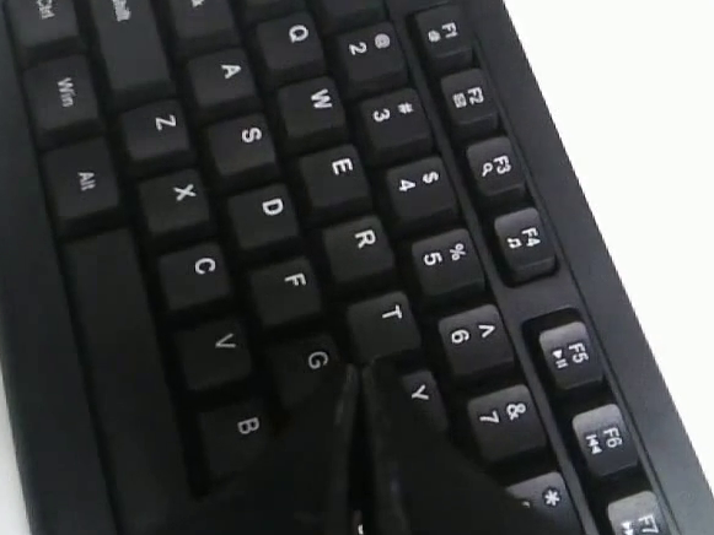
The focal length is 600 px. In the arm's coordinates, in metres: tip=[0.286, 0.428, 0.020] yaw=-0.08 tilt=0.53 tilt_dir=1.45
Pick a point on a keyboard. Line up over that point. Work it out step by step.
Keyboard: at (267, 209)
Spot straight below the gripper: (355, 432)
Offset right in the image: about -0.022 m
Offset up in the image: about 0.052 m
Image right, in the arm's axes = (cos(yaw), sin(yaw)) = (cos(-0.08), sin(-0.08)) = (0.997, -0.080)
Image up, in the arm's axes = (-sin(yaw), cos(yaw)) = (0.080, 0.997)
Move = offset right * image right + offset up * image up = -0.022 * (0.997, -0.080) + 0.052 * (0.080, 0.997) = (-0.018, 0.054) m
New position = tip + move = (0.286, 0.428) + (-0.018, 0.054) = (0.268, 0.482) m
Length of the move = sqrt((-0.018)^2 + 0.054^2) = 0.057 m
Lined up to begin with (within 0.02 m)? 0.057 >= 0.02, so no
